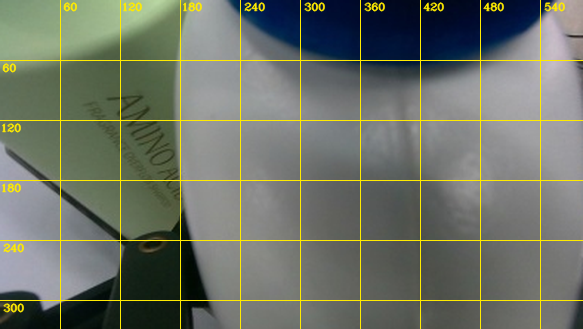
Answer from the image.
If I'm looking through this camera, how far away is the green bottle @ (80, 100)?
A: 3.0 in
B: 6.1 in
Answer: A
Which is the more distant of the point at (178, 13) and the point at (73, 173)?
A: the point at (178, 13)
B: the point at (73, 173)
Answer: B
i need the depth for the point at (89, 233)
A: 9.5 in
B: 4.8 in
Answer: A
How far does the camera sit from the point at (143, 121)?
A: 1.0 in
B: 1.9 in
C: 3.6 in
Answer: C
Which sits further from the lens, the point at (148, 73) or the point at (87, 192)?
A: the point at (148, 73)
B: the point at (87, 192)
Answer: B
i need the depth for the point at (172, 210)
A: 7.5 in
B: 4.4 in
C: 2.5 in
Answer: B
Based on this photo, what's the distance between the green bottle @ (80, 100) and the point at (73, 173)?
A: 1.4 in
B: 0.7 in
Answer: A
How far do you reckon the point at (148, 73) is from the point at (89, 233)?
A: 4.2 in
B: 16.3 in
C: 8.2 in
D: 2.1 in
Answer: C
